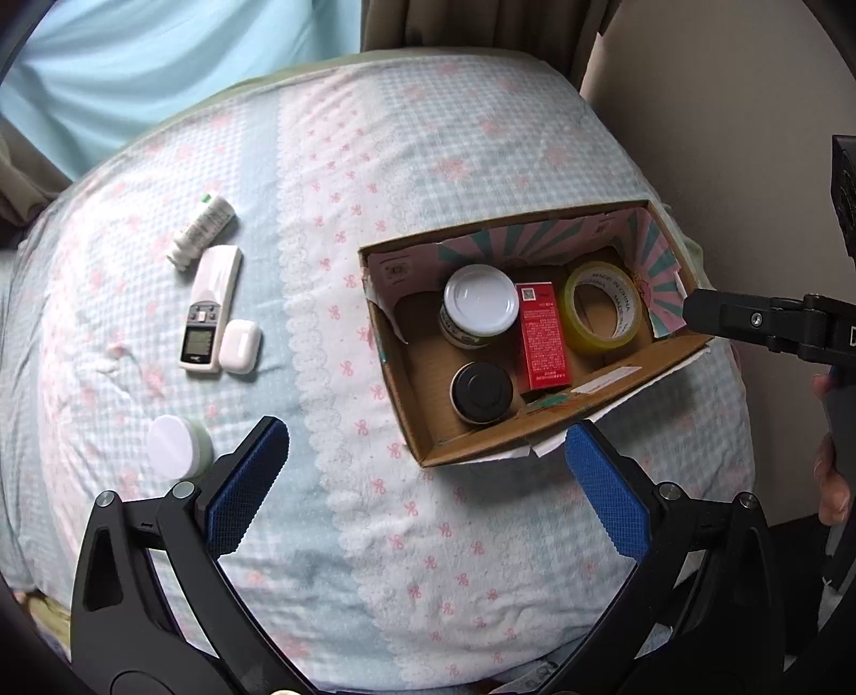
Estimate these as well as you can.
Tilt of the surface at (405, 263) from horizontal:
81°
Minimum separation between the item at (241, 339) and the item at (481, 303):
19 centimetres
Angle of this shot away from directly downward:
14°
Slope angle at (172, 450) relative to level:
4°
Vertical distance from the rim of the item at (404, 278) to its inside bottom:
9 centimetres
